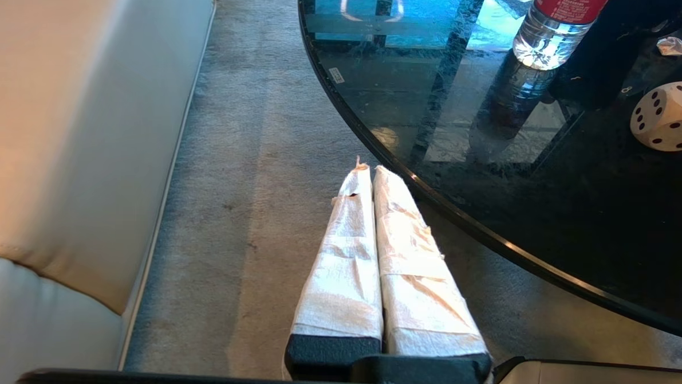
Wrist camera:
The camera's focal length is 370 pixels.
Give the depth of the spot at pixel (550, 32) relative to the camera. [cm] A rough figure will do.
39 centimeters

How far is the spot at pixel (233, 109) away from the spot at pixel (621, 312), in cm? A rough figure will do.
88 centimeters

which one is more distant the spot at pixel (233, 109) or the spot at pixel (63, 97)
The spot at pixel (233, 109)

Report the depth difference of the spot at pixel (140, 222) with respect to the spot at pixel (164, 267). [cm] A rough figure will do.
-20 centimeters

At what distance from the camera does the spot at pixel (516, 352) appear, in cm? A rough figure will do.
67 centimeters

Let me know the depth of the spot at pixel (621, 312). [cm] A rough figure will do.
29 centimeters

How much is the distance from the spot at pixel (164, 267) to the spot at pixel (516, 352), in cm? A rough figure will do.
69 centimeters

